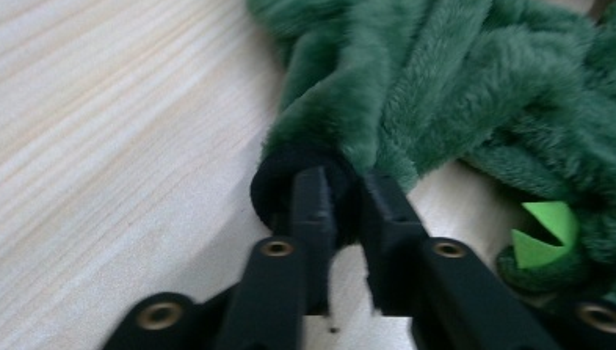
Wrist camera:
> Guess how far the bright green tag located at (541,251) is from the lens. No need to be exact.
11 cm
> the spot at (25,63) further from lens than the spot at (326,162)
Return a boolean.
true
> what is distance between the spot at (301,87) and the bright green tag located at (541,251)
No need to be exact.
10 cm
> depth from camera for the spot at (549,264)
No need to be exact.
11 cm
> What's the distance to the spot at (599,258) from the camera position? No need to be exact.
10 cm
